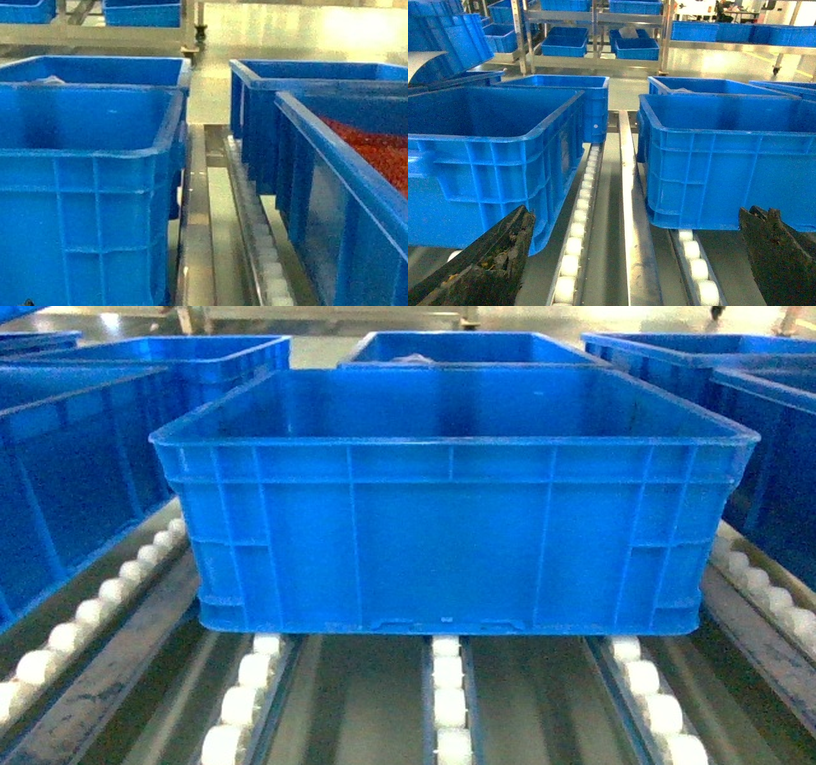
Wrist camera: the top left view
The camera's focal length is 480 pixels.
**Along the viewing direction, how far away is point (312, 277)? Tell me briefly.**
The distance from the camera to point (312, 277) is 50.7 centimeters.

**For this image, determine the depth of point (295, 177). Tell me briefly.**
The range from the camera to point (295, 177) is 56.7 centimeters.

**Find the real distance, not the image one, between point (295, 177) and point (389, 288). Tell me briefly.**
The direct distance between point (295, 177) and point (389, 288) works out to 26.9 centimeters.

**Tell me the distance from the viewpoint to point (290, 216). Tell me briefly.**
Point (290, 216) has a depth from the camera of 58.8 centimeters.

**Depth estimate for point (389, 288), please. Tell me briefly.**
Seen from the camera, point (389, 288) lies at a depth of 30.5 centimeters.

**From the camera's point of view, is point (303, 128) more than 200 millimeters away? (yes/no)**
yes

